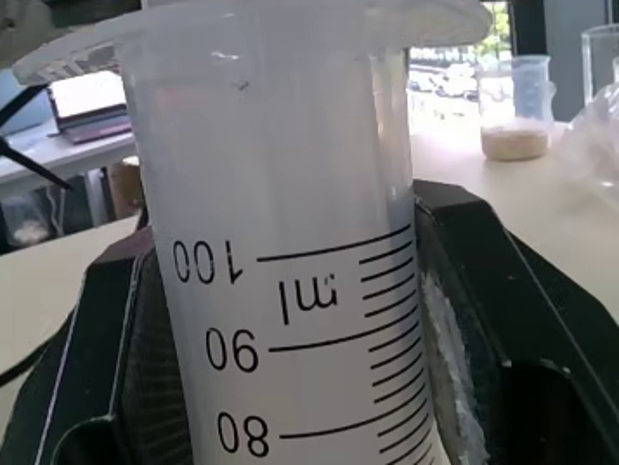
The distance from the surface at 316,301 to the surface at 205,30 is 3 cm.
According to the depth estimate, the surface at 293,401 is 8 cm from the camera.
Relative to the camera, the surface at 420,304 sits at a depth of 9 cm.
